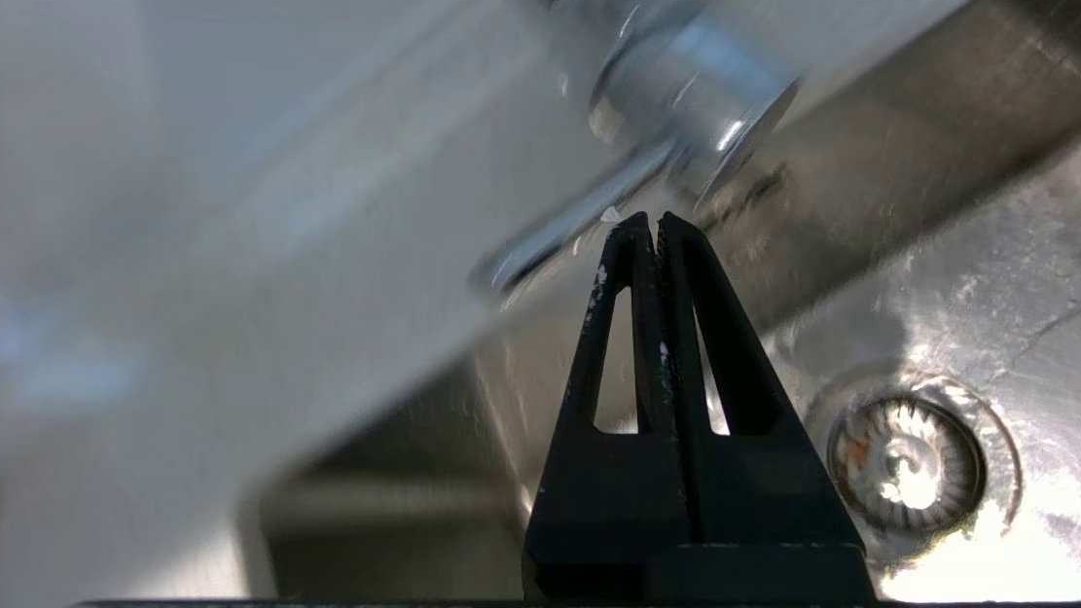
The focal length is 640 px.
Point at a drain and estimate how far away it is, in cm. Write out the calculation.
Pixel: (904, 448)
Endpoints: (906, 397), (906, 531)
Size in the image = 531 − 397 = 134 px
Physical size ≈ 7.9 cm
Depth = focal length × physical size ÷ size in the image = 640 × 7.9 ÷ 134 = 37.7 cm
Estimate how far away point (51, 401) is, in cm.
31.5
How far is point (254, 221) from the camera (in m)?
0.309
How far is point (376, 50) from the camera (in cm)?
27.6
